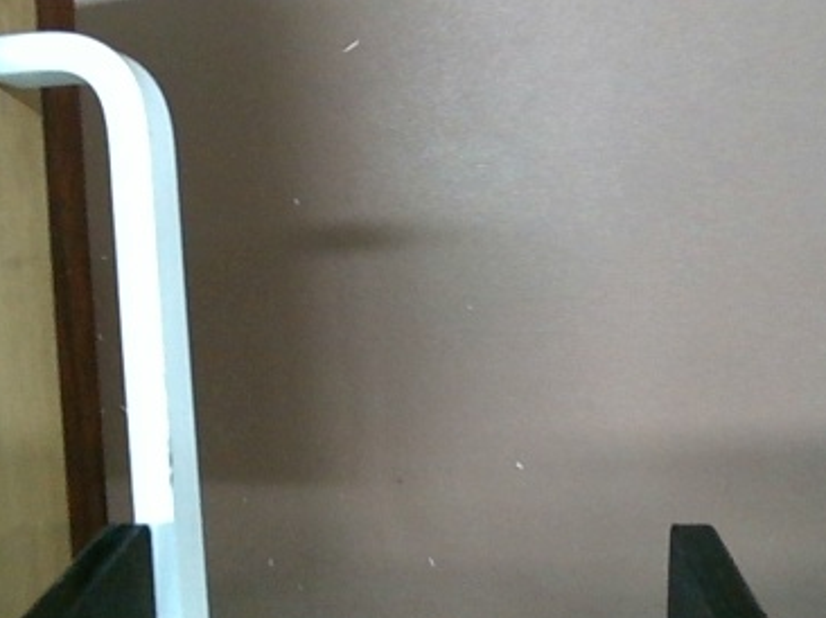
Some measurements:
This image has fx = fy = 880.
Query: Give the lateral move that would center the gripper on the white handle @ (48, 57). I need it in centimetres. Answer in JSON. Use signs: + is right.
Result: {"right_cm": -6.6}
